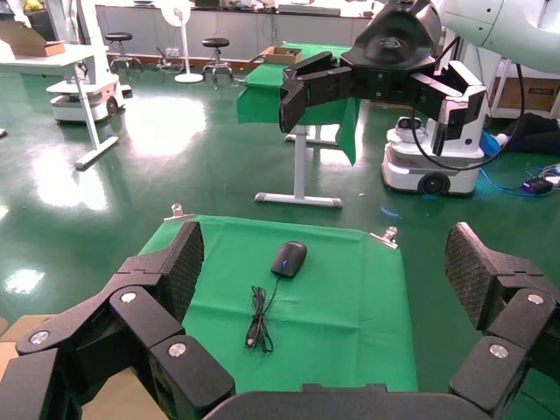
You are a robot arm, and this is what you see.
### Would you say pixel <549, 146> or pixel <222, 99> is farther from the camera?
Farther: pixel <222, 99>

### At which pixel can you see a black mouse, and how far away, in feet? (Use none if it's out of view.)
<289, 257>, 3 feet

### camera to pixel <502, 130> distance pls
10 feet or so.

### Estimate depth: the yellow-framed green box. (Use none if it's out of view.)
none

